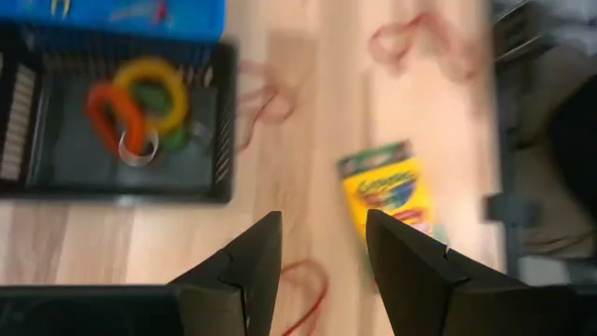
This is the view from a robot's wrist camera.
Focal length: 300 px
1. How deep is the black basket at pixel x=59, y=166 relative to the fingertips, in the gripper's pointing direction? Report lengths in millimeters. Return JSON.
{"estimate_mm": 105}
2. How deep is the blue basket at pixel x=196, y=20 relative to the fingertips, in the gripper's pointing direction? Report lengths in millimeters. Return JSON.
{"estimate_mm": 184}
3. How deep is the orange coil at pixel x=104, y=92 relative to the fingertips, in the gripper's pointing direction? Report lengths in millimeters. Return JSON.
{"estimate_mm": 111}
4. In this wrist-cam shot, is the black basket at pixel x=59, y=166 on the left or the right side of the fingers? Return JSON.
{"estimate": "left"}
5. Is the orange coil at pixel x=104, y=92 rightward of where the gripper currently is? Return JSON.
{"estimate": false}
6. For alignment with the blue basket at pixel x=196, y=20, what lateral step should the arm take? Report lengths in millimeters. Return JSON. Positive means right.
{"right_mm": -99}
